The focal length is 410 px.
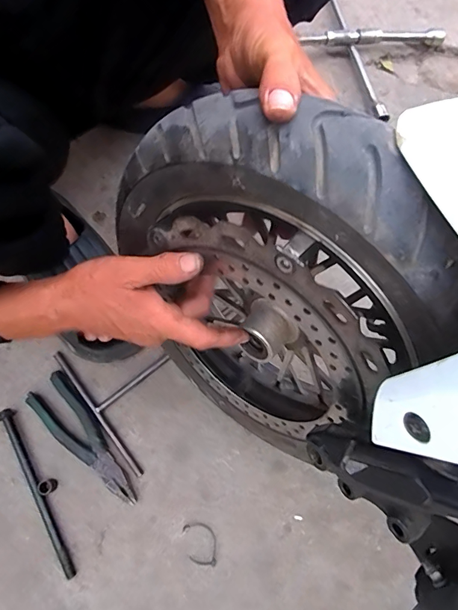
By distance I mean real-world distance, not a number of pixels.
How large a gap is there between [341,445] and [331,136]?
0.198 meters

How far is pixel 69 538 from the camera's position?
0.502 meters

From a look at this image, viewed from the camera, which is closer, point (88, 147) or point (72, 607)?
point (72, 607)

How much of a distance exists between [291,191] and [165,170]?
0.345ft

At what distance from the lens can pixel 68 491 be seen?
523 millimetres

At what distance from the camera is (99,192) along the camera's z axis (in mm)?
633

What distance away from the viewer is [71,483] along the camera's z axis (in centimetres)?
52.5

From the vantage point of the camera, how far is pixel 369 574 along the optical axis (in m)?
0.501

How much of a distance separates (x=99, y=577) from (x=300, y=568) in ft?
0.776

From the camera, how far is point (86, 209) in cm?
62.9

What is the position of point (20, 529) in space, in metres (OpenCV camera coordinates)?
(-0.249, 0.269, 0.506)

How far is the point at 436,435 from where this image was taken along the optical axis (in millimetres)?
201

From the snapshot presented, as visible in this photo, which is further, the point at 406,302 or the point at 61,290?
the point at 61,290

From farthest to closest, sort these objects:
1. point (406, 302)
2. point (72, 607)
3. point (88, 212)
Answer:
1. point (88, 212)
2. point (72, 607)
3. point (406, 302)

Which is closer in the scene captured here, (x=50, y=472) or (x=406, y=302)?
(x=406, y=302)

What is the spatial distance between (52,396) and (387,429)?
1.500 feet

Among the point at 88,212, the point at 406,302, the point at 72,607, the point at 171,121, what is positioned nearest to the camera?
the point at 406,302

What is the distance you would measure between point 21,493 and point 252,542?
288 millimetres

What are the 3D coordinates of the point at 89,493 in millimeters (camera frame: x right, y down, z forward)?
(-172, 233, 522)

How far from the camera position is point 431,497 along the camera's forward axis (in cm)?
21.7

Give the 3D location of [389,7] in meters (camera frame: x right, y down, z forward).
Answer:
(0.308, -0.573, 0.775)

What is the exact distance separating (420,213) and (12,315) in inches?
11.58

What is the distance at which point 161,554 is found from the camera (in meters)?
0.498
